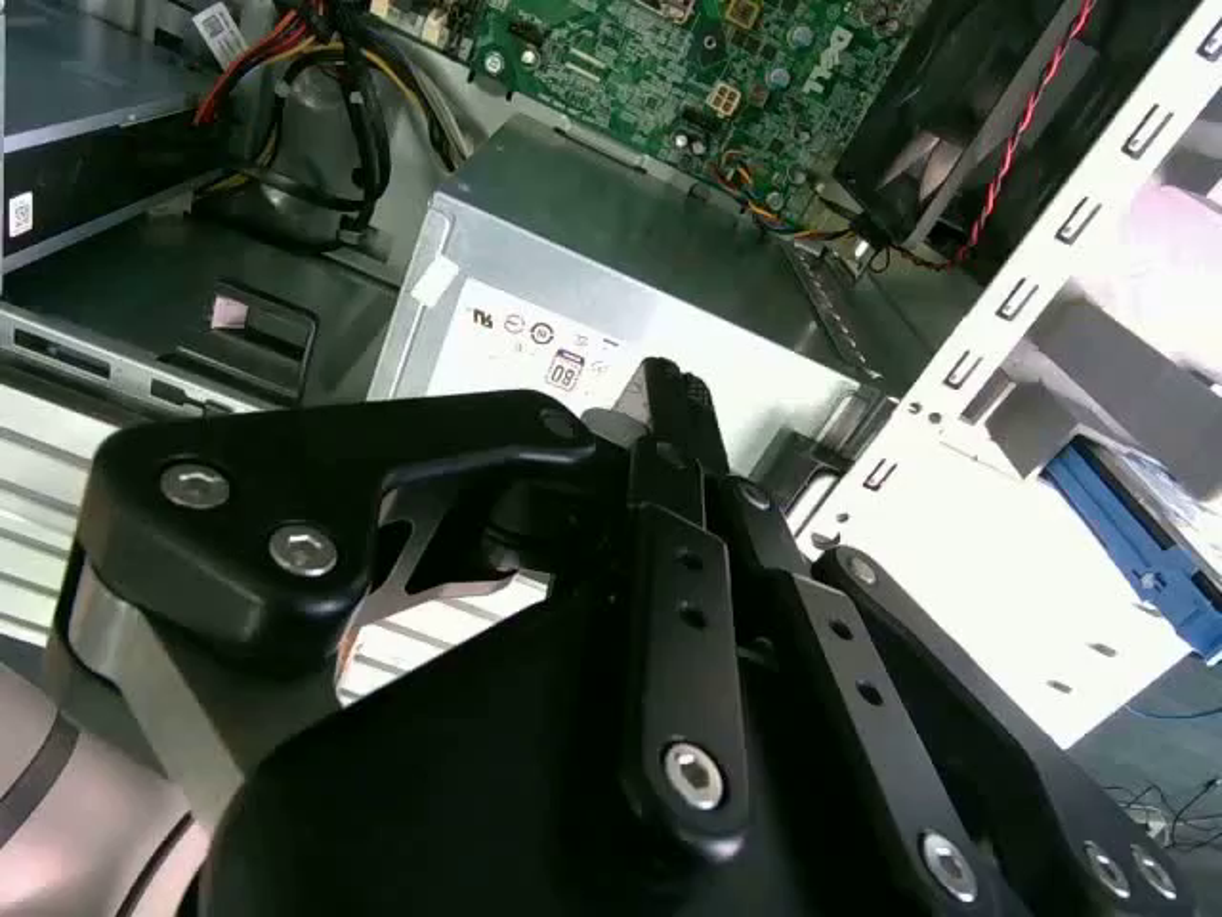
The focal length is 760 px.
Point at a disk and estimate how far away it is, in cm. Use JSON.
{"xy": [1144, 556], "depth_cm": 30.1}
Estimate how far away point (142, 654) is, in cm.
7.2
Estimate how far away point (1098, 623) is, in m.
0.480
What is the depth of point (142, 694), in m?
0.074
